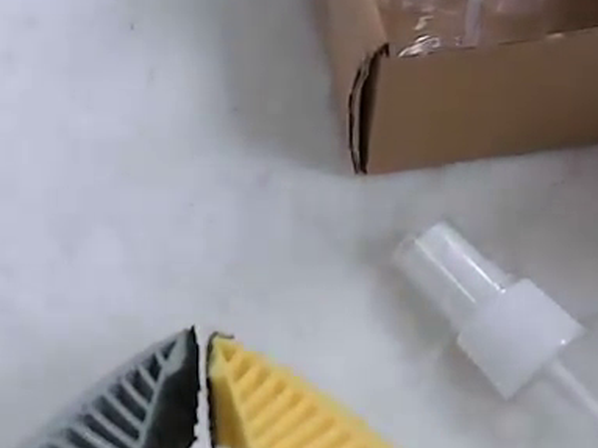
Please tell me the depth of the spot at <189, 312> as seen from the camera.
Options: 0.045m | 0.022m | 0.089m | 0.179m
=> 0.179m
Out of the spot at <522, 233> and the spot at <39, 19>, which is closer in?
Options: the spot at <39, 19> | the spot at <522, 233>
=> the spot at <522, 233>
Estimate depth: the spot at <353, 400>.
Options: 0.082m | 0.169m | 0.118m
=> 0.169m
does the spot at <89, 127> sit closer to the lens than the spot at <505, 376> does
Options: No | Yes
=> No
